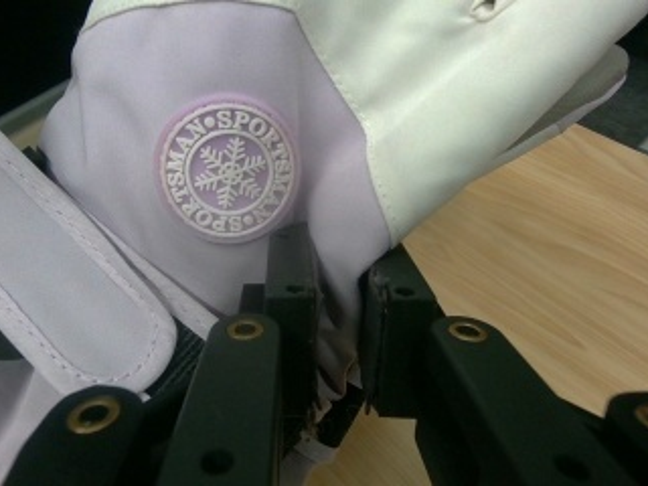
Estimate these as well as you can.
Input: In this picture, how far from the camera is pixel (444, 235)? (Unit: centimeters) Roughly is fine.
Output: 32 centimeters
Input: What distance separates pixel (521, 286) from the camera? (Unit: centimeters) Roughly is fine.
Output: 30 centimeters
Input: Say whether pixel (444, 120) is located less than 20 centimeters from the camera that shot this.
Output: yes
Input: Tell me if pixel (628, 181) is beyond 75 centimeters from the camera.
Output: no
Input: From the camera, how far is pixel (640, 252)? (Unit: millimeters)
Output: 316 millimeters
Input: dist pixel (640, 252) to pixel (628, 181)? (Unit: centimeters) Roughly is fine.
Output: 7 centimeters
